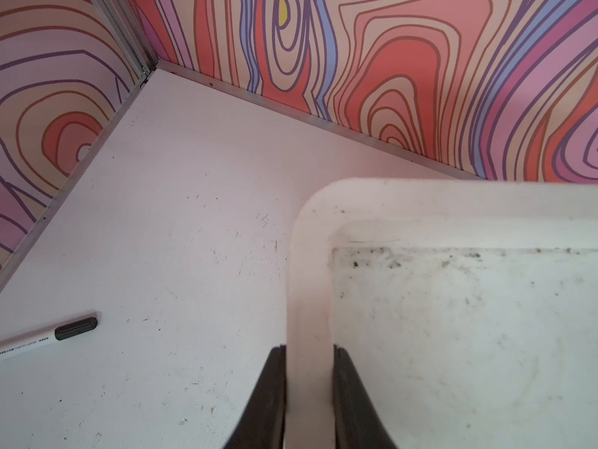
Looking at this photo, what's the depth of the marker pen at (24, 344)? -> About 31.1 cm.
How far apart, point to point, are the spot at pixel (206, 331) and the spot at pixel (543, 70)? -> About 50.2 cm.
Depth estimate for the spot at pixel (85, 271), please. -> About 34.4 cm.
